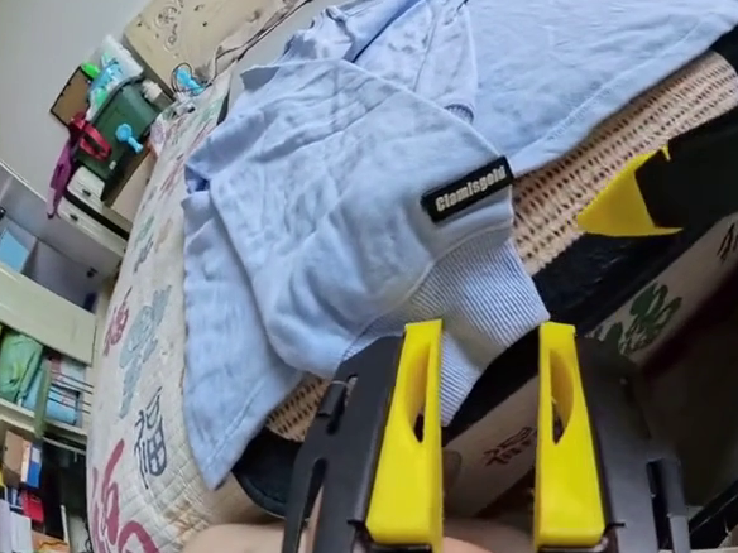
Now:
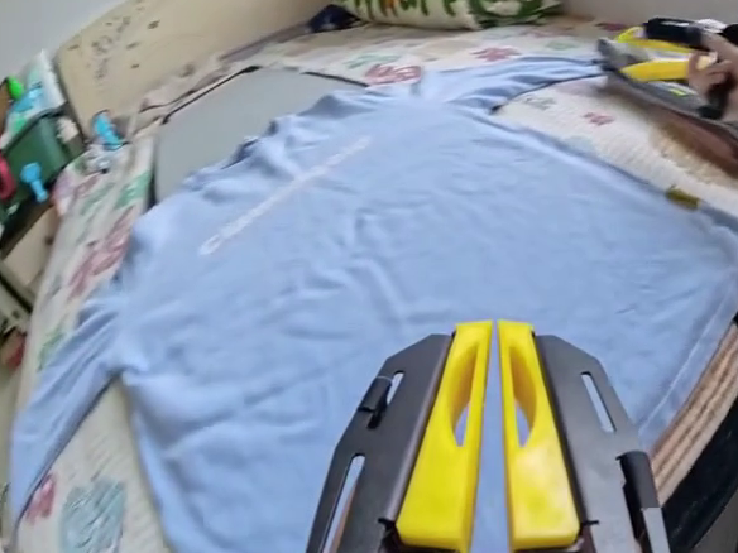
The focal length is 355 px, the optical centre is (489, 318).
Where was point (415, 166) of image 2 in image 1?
[417, 7]
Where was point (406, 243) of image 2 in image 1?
[392, 51]
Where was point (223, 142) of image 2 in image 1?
[282, 49]
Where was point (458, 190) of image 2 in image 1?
[446, 10]
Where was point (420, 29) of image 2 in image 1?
out of view
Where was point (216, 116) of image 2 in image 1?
[280, 37]
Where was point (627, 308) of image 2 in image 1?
[576, 43]
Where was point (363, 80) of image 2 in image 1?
out of view
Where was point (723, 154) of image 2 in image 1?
out of view
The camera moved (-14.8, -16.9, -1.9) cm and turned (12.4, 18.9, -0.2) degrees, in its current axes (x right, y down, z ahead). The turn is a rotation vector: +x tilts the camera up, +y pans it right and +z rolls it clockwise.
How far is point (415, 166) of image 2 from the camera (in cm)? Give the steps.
Same point in image 1: (417, 7)
Lens distortion: too large to triangulate
Depth by eye ≈ 46.5 cm
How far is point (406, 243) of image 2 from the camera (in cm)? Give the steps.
Same point in image 1: (392, 51)
Lens distortion: too large to triangulate
Depth by eye ≈ 38.2 cm
